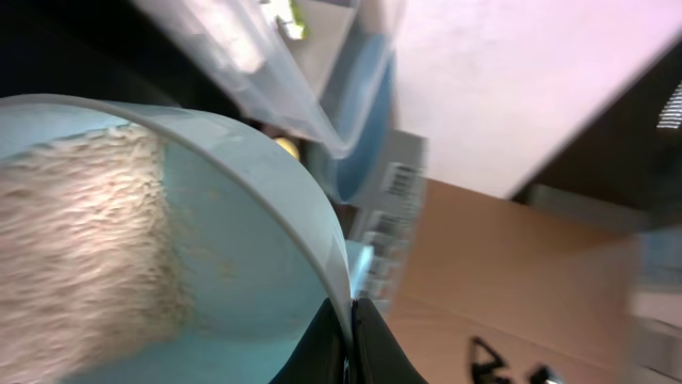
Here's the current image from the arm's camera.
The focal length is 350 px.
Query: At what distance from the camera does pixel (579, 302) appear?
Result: 105.2 centimeters
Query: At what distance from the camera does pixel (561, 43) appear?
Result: 46.2 centimeters
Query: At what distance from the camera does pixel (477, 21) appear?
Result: 47.4 centimeters
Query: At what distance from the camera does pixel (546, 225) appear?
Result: 112.3 centimeters
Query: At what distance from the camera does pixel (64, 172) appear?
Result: 10.7 centimeters
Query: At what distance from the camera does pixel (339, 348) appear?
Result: 6.7 centimeters
